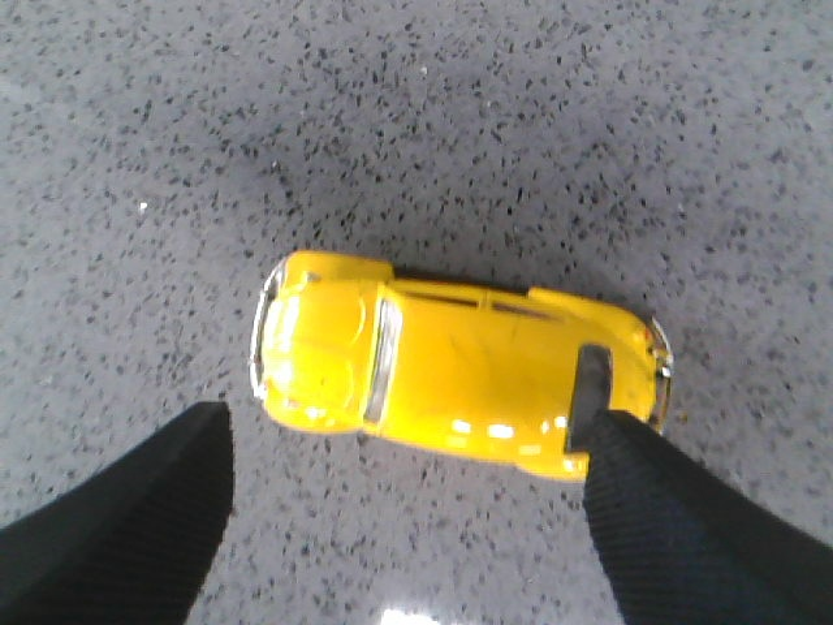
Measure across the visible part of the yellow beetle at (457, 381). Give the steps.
True span ≈ 4.1 cm
Edges: (444, 452), (475, 285)
Span in pixels = √((475 − 444)² + (452 − 285)²) = 170 px
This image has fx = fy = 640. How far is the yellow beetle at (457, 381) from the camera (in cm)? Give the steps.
Depth = focal length × true span / span in pixels = 640 × 4.1 / 170 = 15.4 cm
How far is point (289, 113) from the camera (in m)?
0.193
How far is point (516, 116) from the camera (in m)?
0.184
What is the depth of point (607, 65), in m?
0.181
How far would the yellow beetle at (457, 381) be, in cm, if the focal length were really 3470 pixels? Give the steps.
Depth = focal length × true span / span in pixels = 3470 × 4.1 / 170 = 83.7 cm
